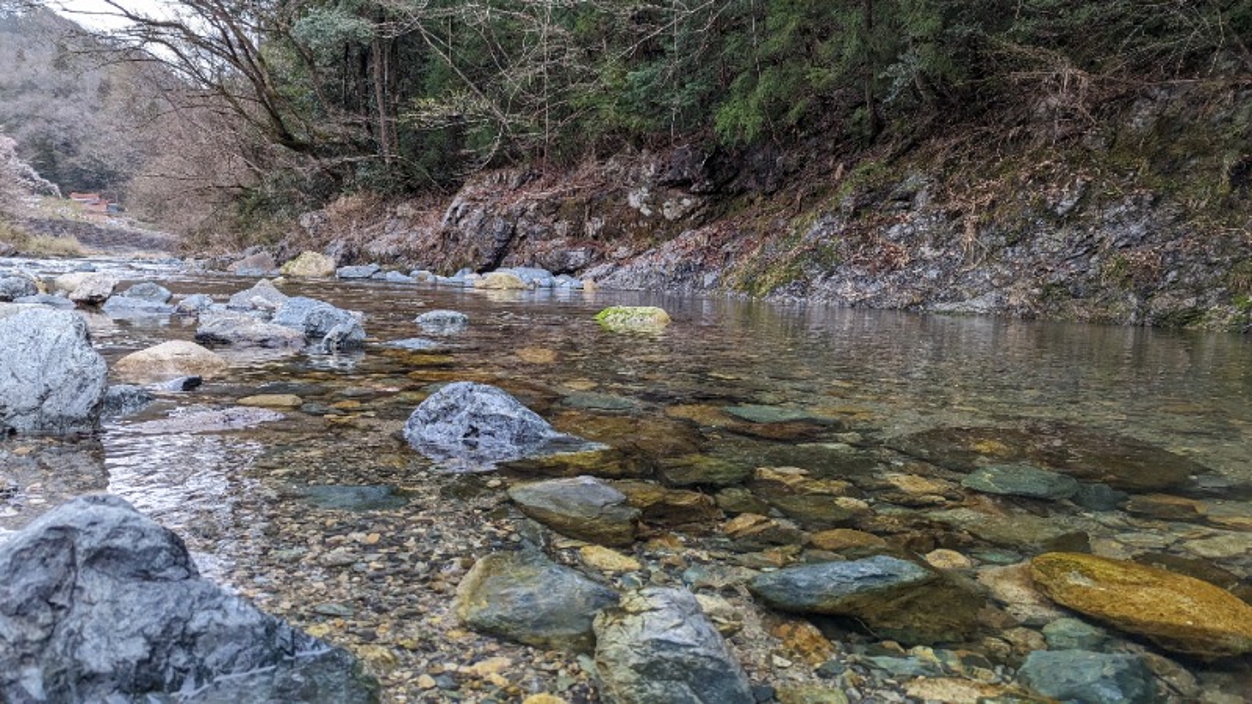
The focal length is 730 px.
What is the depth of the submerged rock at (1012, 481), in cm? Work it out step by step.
Edge pixels: (963, 476), (1078, 488)
Real size ≈ 35.5 cm
Size in pixels = √((1078 − 963)² + (488 − 476)²) = 116 px
Distance = focal length × real size / size in pixels = 730 × 35.5 / 116 = 223.4 cm
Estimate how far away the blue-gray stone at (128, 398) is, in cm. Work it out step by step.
Edge pixels: (103, 399), (154, 399)
Real size ≈ 19.6 cm
Size in pixels = 154 − 103 = 51 px
Distance = focal length × real size / size in pixels = 730 × 19.6 / 51 = 280.5 cm
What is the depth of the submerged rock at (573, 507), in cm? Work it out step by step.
Edge pixels: (510, 487), (639, 523)
Real size ≈ 35.0 cm
Size in pixels = √((639 − 510)² + (523 − 487)²) = 134 px
Distance = focal length × real size / size in pixels = 730 × 35.0 / 134 = 190.7 cm
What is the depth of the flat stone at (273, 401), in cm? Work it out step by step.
Edge pixels: (237, 401), (302, 401)
Real size ≈ 27.3 cm
Size in pixels = 302 − 237 = 65 px
Distance = focal length × real size / size in pixels = 730 × 27.3 / 65 = 306.6 cm
